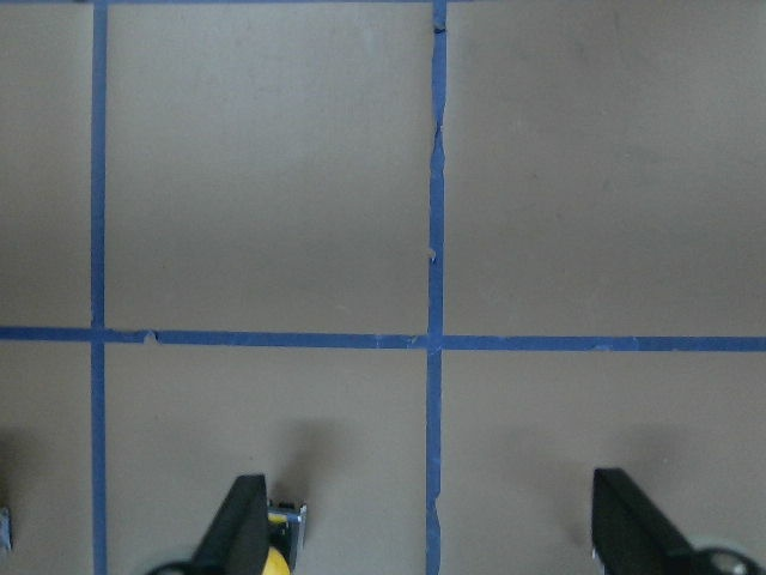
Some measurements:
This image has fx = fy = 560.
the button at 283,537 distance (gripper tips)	9.2 in
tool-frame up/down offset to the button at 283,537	4.8 in down
